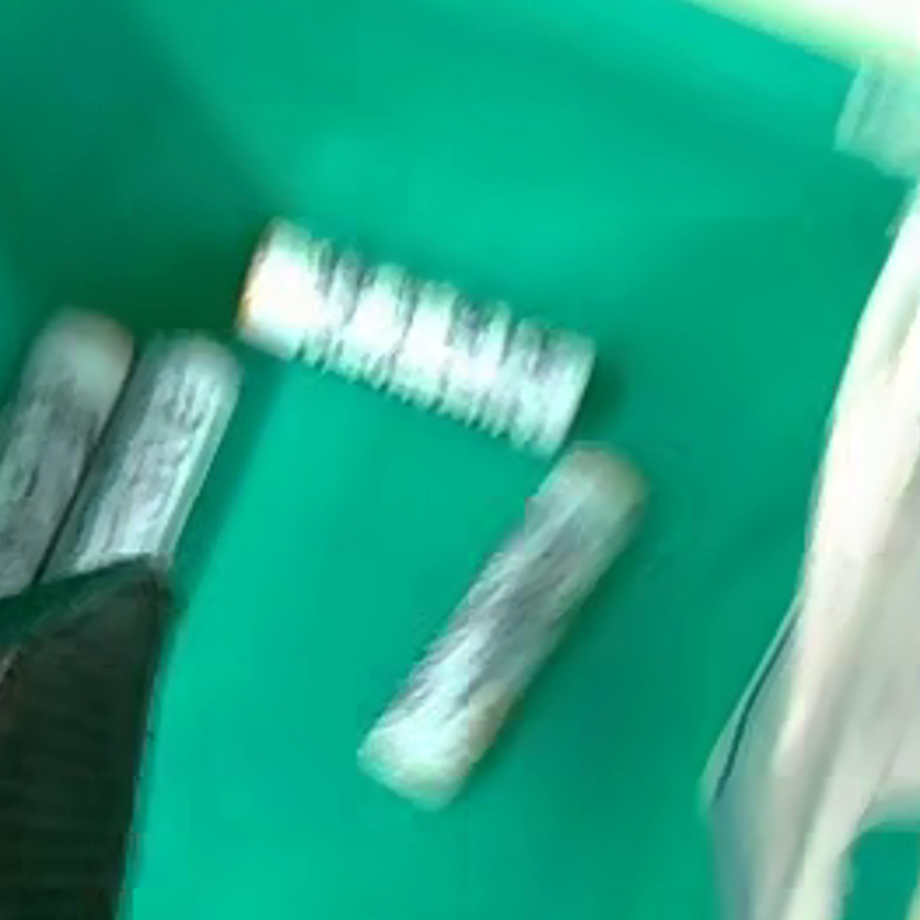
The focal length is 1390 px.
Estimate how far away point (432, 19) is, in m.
0.14
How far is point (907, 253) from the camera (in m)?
0.13
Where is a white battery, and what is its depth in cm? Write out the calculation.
Location: (323, 306)
Edges: (250, 277), (577, 402)
Apparent size = sqrt((577 - 250)^2 + (402 - 277)^2) = 350 px
Physical size: about 4.9 cm
Depth = focal length * physical size / apparent size = 1390 * 4.9 / 350 = 19.5 cm
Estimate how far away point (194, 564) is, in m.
0.19
